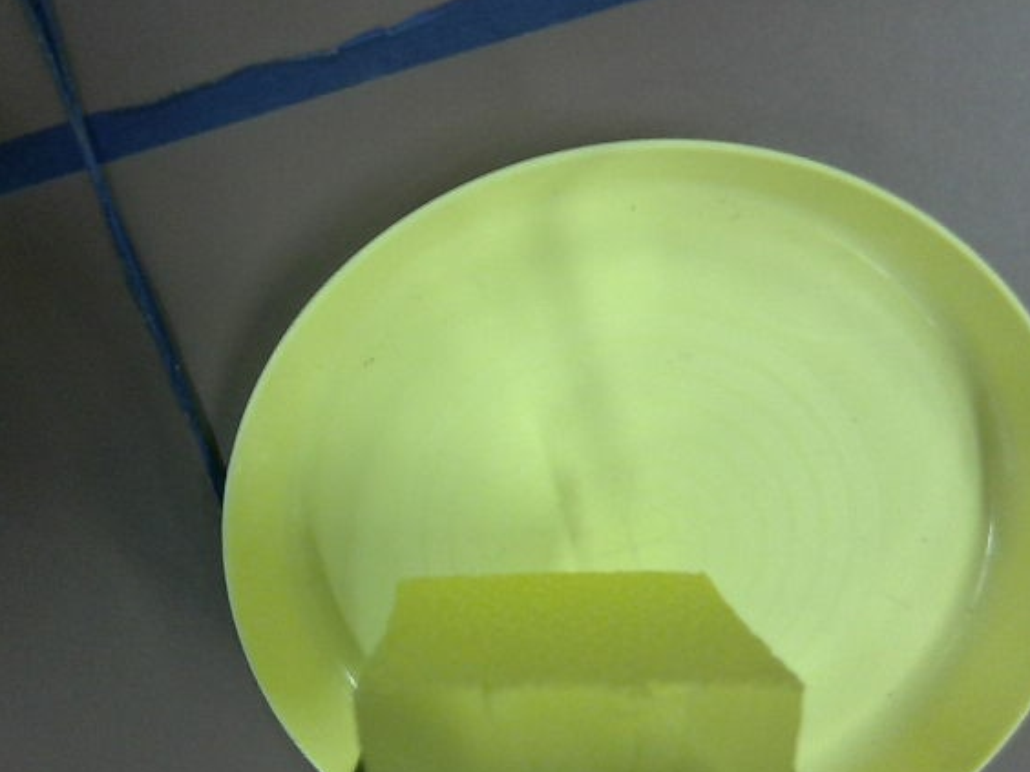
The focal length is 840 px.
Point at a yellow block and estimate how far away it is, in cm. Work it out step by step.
Position in the image: (579, 723)
Edges: (358, 720), (800, 720)
Apparent size = 800 - 358 = 442 px
Real size ~ 5.7 cm
Distance from the camera = focal length * real size / apparent size = 840 * 5.7 / 442 = 10.8 cm
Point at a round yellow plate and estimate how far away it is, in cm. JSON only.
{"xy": [676, 415], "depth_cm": 19.7}
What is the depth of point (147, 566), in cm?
22.0
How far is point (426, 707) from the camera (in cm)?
10.8
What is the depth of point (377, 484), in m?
0.205
